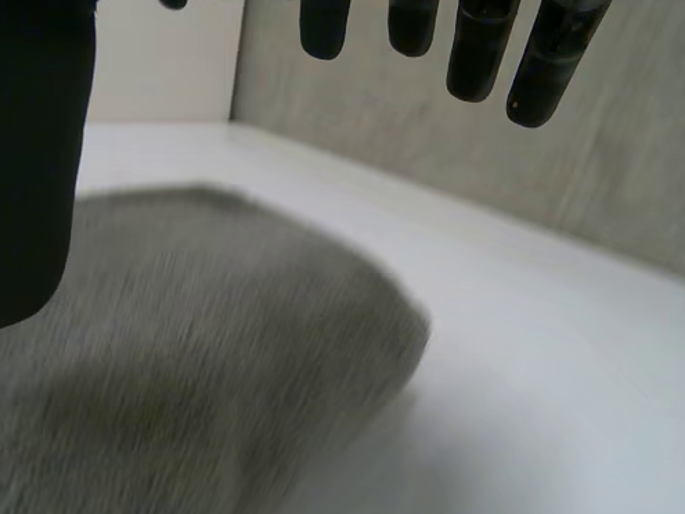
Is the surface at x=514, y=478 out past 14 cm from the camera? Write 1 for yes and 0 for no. 1
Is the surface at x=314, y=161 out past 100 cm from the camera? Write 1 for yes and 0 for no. 0
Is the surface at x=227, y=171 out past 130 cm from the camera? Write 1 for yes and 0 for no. 0
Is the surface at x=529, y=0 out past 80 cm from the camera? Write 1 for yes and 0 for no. 0
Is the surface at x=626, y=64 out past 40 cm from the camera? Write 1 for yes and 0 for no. 1
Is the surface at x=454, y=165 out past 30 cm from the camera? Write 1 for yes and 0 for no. 1
